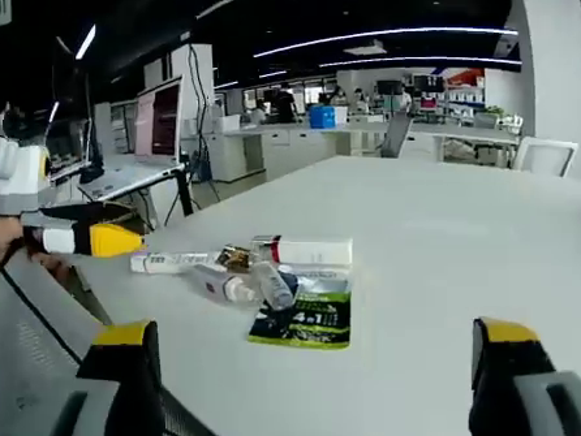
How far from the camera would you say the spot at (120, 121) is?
442.7 centimeters
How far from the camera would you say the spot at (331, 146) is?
293.4 centimeters
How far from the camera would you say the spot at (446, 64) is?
409.4 centimeters
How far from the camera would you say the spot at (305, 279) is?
39.0 centimeters
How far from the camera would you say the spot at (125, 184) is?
58.5 centimeters
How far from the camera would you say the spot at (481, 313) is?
26.1 centimeters
